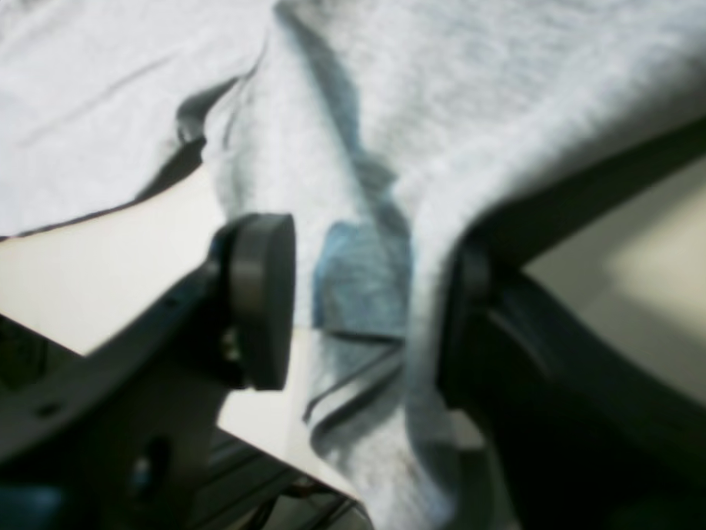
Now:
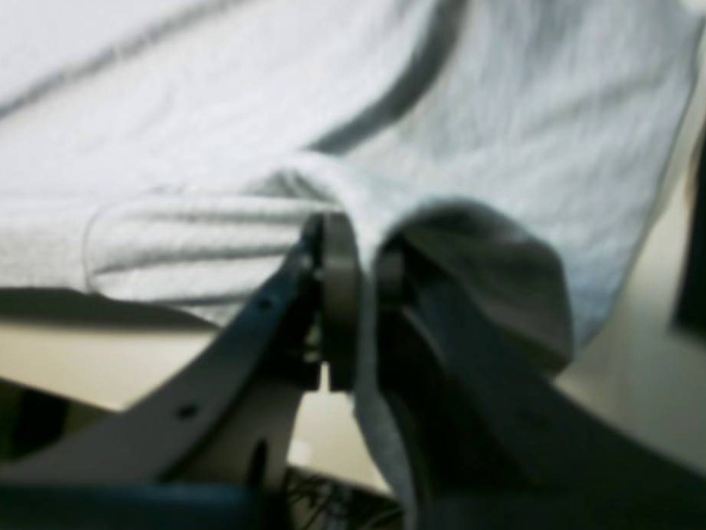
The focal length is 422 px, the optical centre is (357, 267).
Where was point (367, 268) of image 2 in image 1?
moved
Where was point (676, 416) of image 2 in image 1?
out of view
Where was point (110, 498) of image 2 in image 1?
on the gripper
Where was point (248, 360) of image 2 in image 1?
on the gripper
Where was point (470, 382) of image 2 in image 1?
on the gripper
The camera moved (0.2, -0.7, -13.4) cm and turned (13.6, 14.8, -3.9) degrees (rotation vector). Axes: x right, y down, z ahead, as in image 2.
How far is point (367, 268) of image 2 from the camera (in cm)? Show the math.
Same point in image 1: it moved, so can't triangulate
Depth: about 9.3 cm
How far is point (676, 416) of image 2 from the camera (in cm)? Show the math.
Same point in image 1: out of view, so can't triangulate
Depth: about 18.6 cm
